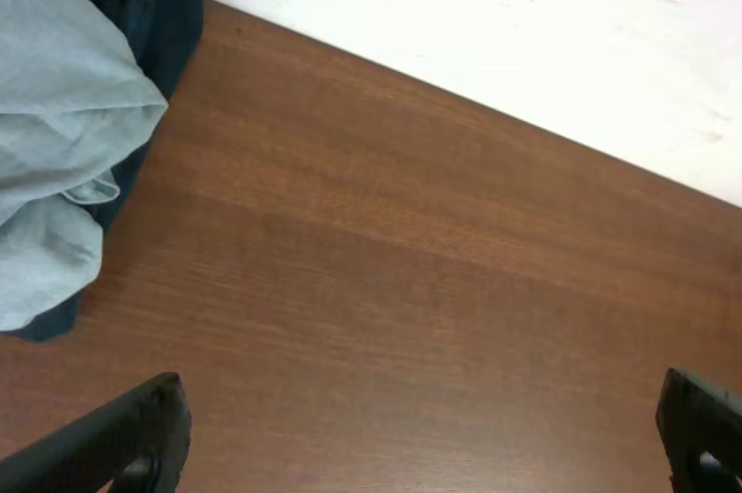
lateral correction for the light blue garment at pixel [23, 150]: left
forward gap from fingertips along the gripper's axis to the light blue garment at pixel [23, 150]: 168 millimetres
